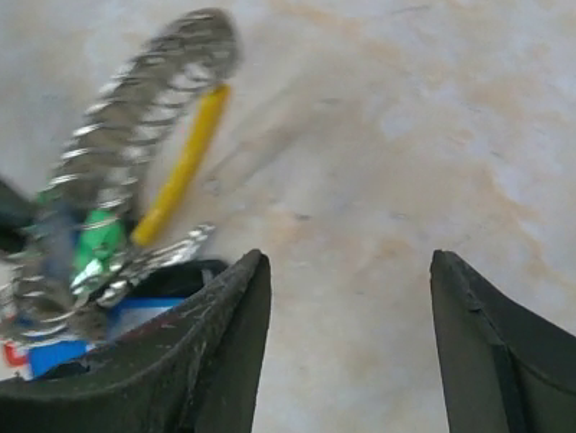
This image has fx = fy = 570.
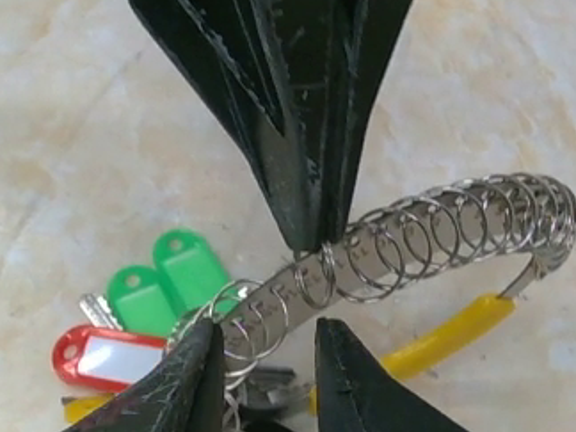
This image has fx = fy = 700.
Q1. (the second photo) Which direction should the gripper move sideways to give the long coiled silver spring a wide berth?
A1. left

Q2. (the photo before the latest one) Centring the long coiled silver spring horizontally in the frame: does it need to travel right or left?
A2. right

